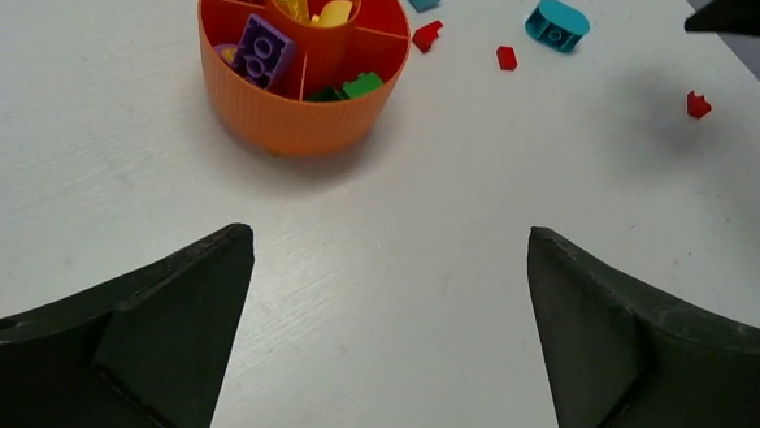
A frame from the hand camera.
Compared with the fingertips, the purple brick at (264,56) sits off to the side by 8.8 cm left.
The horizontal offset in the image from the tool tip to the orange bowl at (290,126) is 7.5 cm left.
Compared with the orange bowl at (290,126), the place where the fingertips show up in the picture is lower.
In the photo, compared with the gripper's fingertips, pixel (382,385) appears lower.
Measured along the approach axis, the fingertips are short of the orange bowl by 16.6 cm.
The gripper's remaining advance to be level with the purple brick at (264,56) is 18.9 cm.
